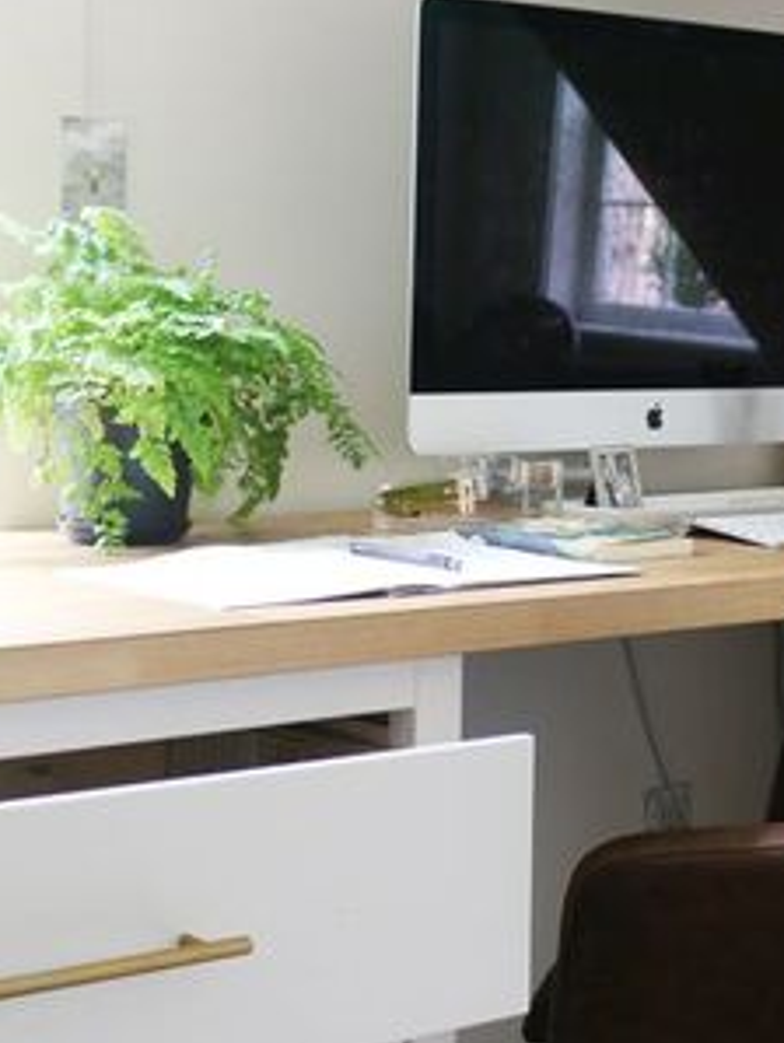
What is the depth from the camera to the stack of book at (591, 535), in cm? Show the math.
Edge pixels: (467, 533), (689, 533)
True span across the line of sight ≈ 19.2 cm
Apparent span = 689 − 467 = 222 px
Focal length ≈ 2470 px
Depth = focal length × true span / apparent span = 2470 × 19.2 / 222 = 213.6 cm
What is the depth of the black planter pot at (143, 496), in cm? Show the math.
Edge pixels: (66, 515), (191, 514)
True span across the line of sight ≈ 10.1 cm
Apparent span = √((191 − 66)² + (515 − 514)²) = 125 px
Depth = focal length × true span / apparent span = 2470 × 10.1 / 125 = 199.6 cm
